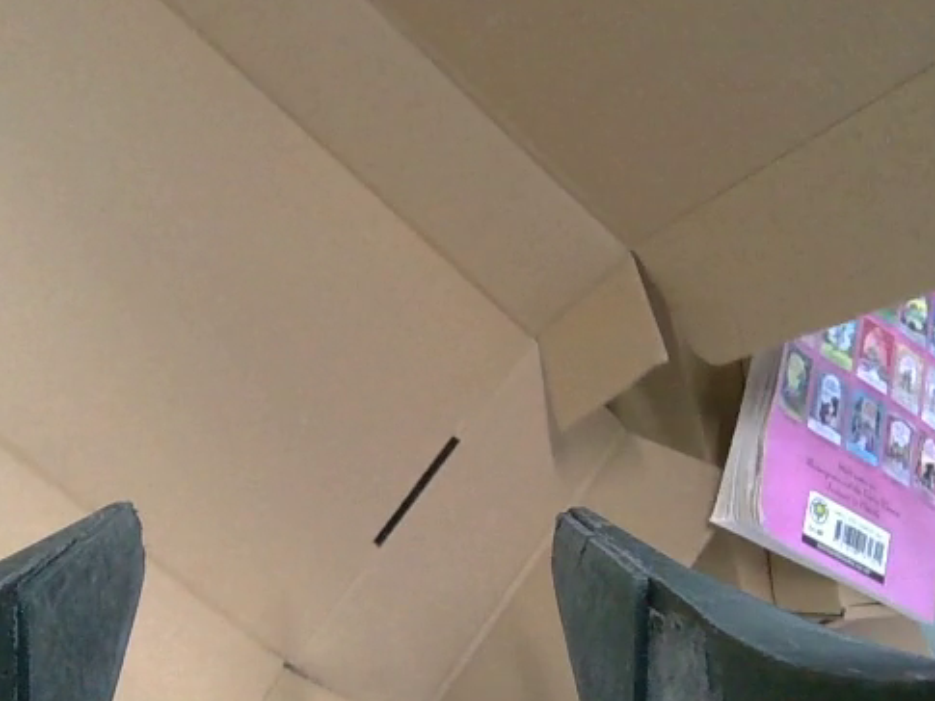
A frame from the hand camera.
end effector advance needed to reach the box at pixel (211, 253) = 18.4 centimetres
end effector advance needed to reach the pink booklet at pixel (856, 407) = 13.8 centimetres
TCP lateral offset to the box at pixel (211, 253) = 6.9 centimetres to the left
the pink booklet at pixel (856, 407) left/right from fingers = 21.5 centimetres to the right
